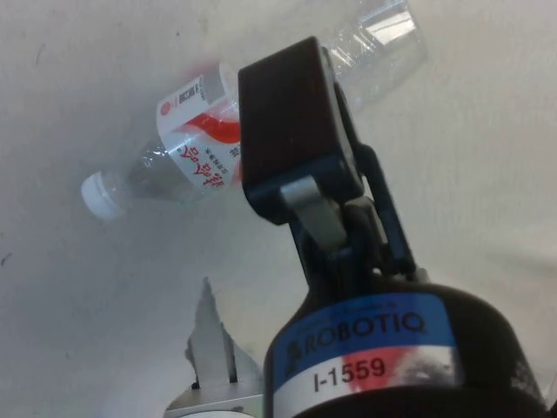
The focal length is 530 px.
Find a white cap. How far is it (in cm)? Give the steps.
Position in the image: (97, 199)
Endpoints: (87, 178), (113, 220)
Size in the image = √((113 - 87)² + (220 - 178)²) = 49 px
Actual size ≈ 3.1 cm
Distance = focal length · actual size / size in the image = 530 · 3.1 / 49 = 33.5 cm
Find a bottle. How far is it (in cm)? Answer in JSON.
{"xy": [190, 161], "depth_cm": 30.4}
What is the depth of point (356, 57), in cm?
28.7
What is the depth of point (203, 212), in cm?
40.9
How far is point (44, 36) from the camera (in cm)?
30.9
